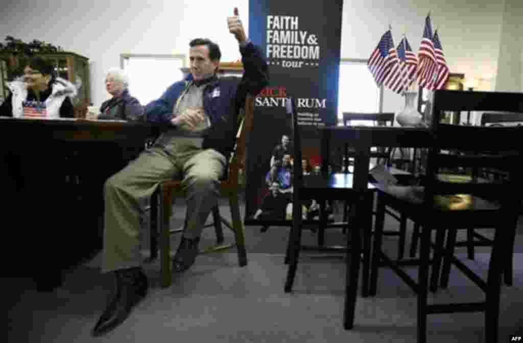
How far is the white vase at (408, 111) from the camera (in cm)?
173.6
